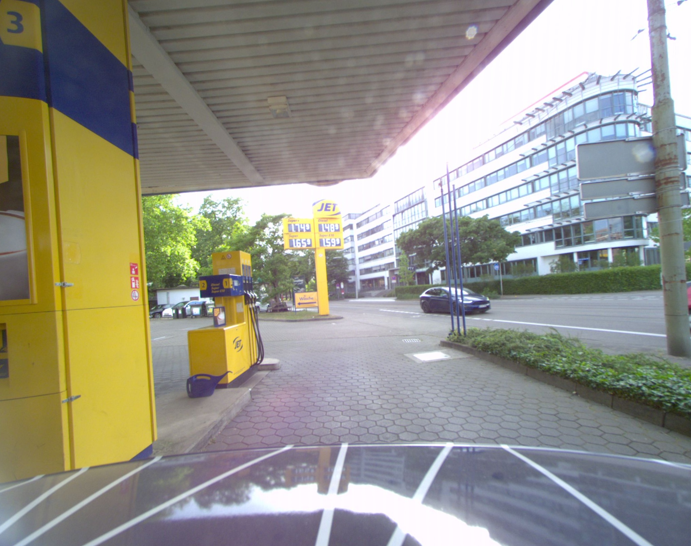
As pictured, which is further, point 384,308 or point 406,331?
point 384,308

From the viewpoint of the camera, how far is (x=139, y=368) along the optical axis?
8.71 ft

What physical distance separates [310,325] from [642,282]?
25.4 metres

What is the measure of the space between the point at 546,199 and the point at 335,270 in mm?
38097

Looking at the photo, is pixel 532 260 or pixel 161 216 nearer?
pixel 161 216

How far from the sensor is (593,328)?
1073cm

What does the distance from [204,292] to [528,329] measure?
460 inches

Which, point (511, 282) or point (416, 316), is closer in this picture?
point (416, 316)

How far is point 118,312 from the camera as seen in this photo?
2.49 meters

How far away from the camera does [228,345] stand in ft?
15.8

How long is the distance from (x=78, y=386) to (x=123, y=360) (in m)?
0.43

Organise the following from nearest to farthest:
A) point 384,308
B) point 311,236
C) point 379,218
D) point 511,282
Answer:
point 311,236 < point 384,308 < point 511,282 < point 379,218

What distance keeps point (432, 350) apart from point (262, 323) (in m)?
13.6

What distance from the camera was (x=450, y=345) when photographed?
8.10 meters

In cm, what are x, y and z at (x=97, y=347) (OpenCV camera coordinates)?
(-181, 55, 225)

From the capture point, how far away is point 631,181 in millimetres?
6343

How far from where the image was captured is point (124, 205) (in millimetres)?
2700

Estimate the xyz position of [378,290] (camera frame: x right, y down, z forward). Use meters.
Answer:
(7.07, 3.81, 65.94)

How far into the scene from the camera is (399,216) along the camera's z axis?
64124 mm

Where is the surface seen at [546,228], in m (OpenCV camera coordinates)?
(23.45, -5.09, 36.42)

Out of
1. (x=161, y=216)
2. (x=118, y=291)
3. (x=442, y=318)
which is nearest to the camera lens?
(x=118, y=291)

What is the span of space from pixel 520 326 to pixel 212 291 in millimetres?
12018

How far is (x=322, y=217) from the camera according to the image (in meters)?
21.0
